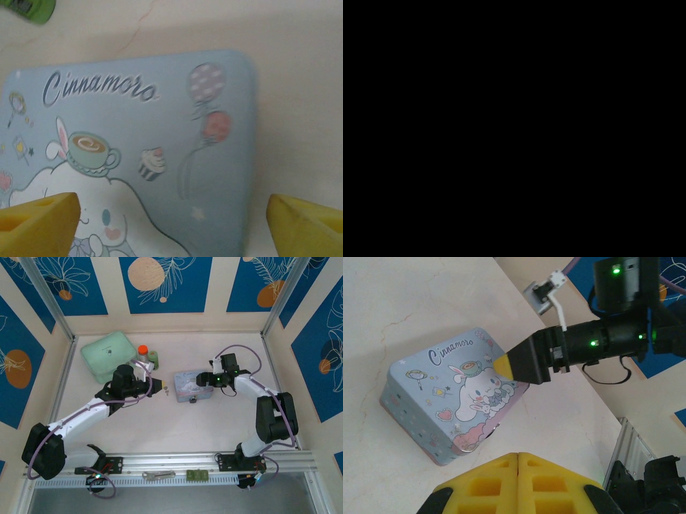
[request] Is the arm lined up on the light-blue Cinnamoroll tin near column 160, row 134, give or take 1 cm? Reply YES or NO.
[reply] NO.
[request] to reach the small green roll near column 32, row 11 the gripper should move how much each direction in its frame
[cm] Answer in a sentence.
[reply] The end effector reaches the small green roll near column 32, row 11 with its fingertips after moving 16.0 cm left, 8.5 cm up and 20.1 cm forward.
[request] Give the along-axis distance from the fingertip plane to the light-blue Cinnamoroll tin near column 160, row 134. [cm] Answer in a sentence.
[reply] Projected onto the approach axis, the distance from the fingertips to the light-blue Cinnamoroll tin near column 160, row 134 comes to 1.7 cm.
